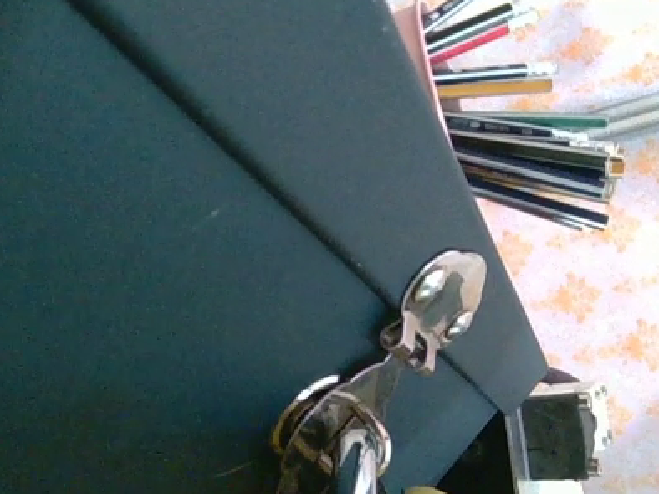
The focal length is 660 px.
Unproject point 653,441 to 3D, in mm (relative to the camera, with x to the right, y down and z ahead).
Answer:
(344, 206, 672)

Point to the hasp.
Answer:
(440, 298)

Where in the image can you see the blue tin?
(76, 230)

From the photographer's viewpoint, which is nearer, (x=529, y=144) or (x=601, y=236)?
(x=529, y=144)

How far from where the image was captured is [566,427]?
17.0 cm

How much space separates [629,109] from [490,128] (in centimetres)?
54.4

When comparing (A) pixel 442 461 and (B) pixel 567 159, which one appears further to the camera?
(B) pixel 567 159

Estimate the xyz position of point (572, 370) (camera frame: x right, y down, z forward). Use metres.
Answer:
(0.276, 0.140, 0.729)

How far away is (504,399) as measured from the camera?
150mm

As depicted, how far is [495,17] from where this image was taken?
335 mm

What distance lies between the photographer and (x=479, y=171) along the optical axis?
0.966 feet

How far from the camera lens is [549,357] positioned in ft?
2.44

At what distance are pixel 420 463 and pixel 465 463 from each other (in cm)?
5.4

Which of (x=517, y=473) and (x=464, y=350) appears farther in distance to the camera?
(x=517, y=473)

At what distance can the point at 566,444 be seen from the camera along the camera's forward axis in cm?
16.9

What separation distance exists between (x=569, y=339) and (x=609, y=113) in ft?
0.89

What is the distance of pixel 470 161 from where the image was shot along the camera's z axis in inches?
11.41

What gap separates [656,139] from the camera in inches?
30.71
